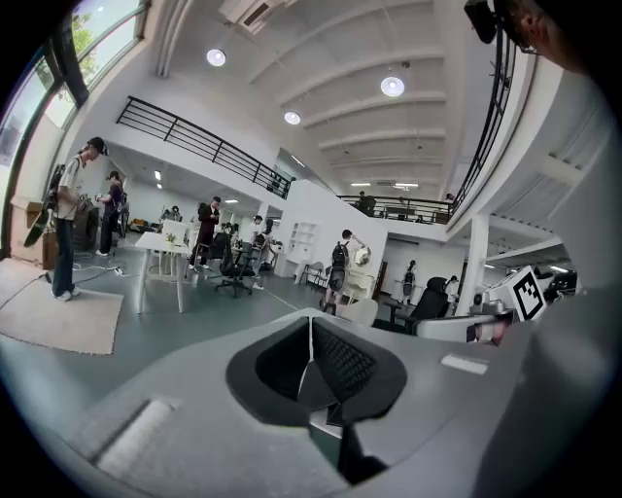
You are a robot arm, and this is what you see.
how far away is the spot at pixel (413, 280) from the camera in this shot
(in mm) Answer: About 4731 mm
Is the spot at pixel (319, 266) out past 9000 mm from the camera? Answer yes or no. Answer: No
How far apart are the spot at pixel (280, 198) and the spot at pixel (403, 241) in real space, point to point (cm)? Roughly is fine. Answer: About 527 cm
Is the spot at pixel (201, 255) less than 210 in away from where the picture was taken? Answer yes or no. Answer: Yes
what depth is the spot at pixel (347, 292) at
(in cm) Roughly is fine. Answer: About 358 cm
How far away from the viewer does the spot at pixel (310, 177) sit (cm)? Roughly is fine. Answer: About 814 cm
